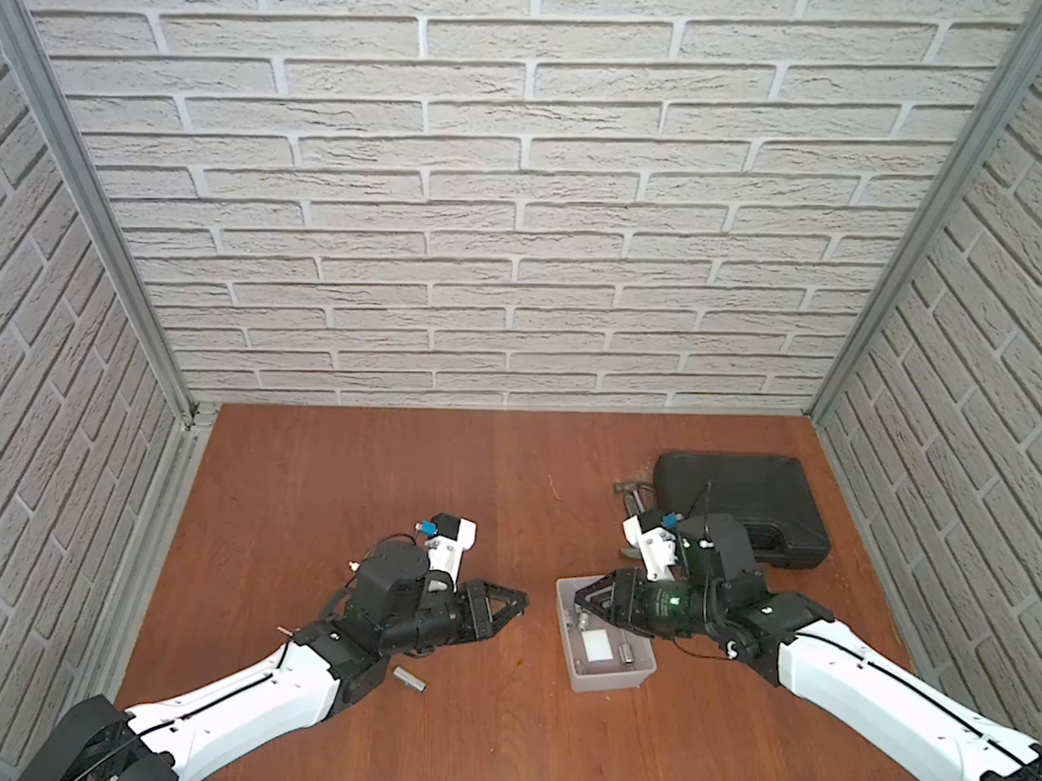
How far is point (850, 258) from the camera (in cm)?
102.5
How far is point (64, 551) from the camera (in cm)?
90.3
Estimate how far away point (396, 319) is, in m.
1.121
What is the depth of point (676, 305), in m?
1.096
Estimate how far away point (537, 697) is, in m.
0.898
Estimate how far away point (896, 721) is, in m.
0.492
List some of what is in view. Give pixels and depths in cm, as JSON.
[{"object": "black plastic tool case", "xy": [691, 488], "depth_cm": 106.7}]
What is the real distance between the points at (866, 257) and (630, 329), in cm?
36.6
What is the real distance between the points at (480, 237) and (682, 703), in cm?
72.7
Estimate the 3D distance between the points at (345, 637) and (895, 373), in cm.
95.0
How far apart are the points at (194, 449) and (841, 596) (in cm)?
110.0
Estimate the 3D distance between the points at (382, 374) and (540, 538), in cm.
42.1
